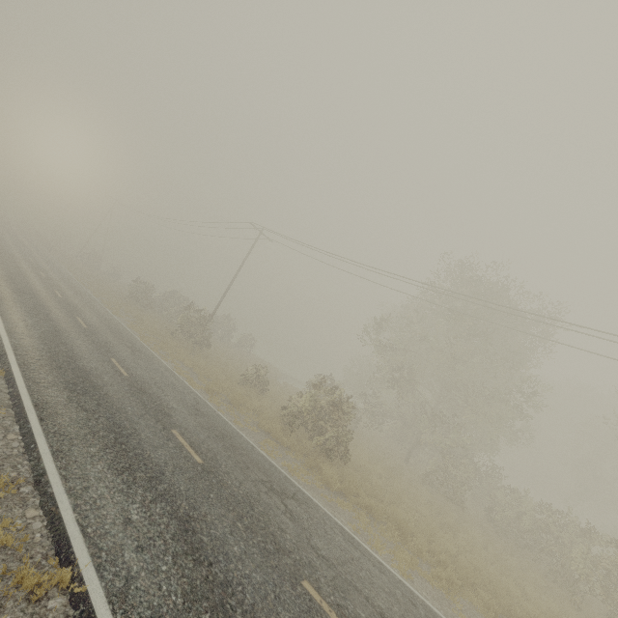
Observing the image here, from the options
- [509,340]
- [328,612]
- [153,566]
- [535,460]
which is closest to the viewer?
[153,566]

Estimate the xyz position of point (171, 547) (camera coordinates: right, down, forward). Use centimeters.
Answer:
(-255, 441, 572)

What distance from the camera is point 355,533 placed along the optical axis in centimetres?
999

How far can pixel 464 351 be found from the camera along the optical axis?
2016cm

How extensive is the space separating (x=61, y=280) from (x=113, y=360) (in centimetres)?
1752

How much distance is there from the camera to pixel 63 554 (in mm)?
4797

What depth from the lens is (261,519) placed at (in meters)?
7.78

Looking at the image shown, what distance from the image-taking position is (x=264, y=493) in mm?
9031

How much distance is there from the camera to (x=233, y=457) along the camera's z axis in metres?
10.3

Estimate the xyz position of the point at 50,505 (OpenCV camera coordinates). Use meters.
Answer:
(-4.58, 3.49, 5.48)

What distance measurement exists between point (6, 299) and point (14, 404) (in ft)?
32.8

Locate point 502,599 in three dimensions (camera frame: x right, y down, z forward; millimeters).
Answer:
(6236, 9347, 9953)

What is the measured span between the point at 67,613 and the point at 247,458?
690 cm

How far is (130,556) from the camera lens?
5180 millimetres

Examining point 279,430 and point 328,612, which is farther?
point 279,430

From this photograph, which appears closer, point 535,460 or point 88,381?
point 88,381

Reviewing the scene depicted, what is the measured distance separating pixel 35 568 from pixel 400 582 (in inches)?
326

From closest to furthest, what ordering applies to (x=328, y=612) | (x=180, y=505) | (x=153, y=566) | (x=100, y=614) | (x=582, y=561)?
(x=100, y=614)
(x=153, y=566)
(x=328, y=612)
(x=180, y=505)
(x=582, y=561)

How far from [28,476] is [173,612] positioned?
3820 mm

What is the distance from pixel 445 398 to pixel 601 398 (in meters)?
34.7

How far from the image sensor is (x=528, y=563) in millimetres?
14648

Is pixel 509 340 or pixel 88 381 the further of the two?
pixel 509 340
